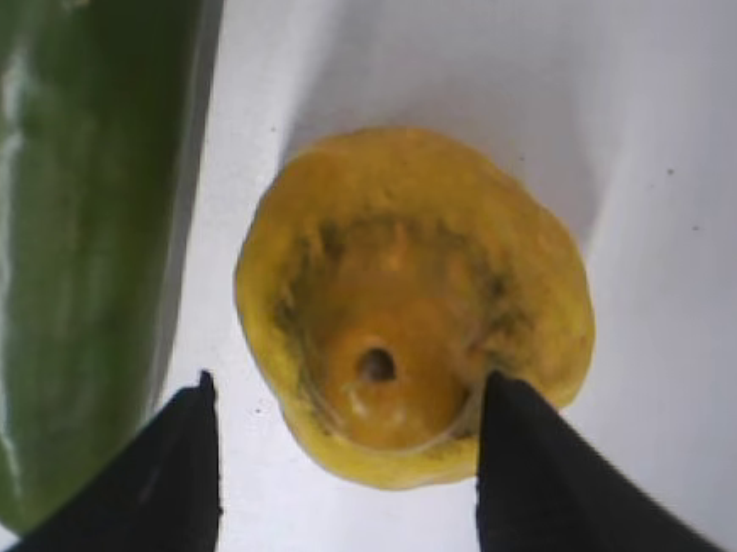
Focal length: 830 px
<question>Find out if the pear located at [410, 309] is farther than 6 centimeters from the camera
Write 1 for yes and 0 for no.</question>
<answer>1</answer>
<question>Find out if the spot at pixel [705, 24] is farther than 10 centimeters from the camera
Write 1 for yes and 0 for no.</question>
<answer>1</answer>
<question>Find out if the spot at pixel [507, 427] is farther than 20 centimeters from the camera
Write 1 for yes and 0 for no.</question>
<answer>0</answer>
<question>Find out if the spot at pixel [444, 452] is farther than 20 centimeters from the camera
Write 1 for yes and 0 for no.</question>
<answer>0</answer>
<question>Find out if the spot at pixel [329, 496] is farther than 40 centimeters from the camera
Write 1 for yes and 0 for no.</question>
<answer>0</answer>
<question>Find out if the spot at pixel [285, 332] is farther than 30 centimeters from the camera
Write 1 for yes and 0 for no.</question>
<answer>0</answer>
